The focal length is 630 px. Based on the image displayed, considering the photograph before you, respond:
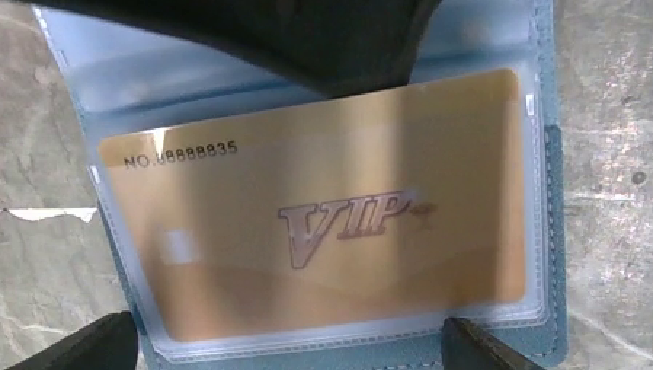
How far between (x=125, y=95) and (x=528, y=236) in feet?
0.299

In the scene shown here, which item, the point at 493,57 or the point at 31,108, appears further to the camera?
the point at 31,108

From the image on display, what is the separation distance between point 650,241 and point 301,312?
0.080 m

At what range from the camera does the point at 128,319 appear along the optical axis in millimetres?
140

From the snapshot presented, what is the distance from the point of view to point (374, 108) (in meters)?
0.127

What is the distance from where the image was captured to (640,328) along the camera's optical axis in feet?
0.482

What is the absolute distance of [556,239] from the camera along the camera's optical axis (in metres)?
0.142

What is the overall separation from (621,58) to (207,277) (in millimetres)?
99

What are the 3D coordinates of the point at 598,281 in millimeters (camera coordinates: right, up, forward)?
(63, -23, 145)

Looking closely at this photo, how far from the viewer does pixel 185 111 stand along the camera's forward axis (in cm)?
13.3

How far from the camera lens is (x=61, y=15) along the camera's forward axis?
13.2 centimetres

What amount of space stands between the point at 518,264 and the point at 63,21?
109 millimetres

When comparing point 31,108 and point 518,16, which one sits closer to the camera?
point 518,16

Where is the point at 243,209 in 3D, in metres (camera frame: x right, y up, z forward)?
(-0.018, -0.005, 0.135)

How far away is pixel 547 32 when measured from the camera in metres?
0.131

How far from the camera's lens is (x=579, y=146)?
0.138 metres

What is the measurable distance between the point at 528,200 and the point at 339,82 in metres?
0.052

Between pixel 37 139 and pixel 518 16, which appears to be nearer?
pixel 518 16

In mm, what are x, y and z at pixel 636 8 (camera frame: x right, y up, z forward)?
(61, 35, 129)

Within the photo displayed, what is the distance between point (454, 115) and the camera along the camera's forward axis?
0.127 meters

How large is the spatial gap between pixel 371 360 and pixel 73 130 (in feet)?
0.296
